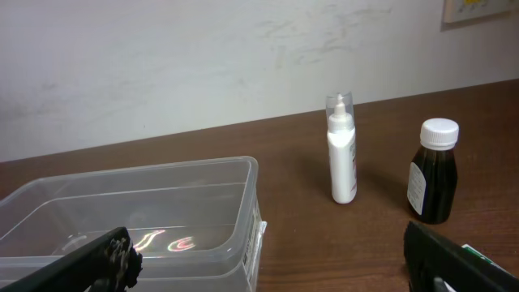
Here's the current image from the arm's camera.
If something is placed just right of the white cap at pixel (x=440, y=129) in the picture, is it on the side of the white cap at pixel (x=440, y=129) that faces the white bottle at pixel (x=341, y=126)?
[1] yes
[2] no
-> [2] no
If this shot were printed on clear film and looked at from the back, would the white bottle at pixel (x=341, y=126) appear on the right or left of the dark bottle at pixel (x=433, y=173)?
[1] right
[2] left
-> [1] right
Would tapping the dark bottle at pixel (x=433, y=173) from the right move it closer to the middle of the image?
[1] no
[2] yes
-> [2] yes
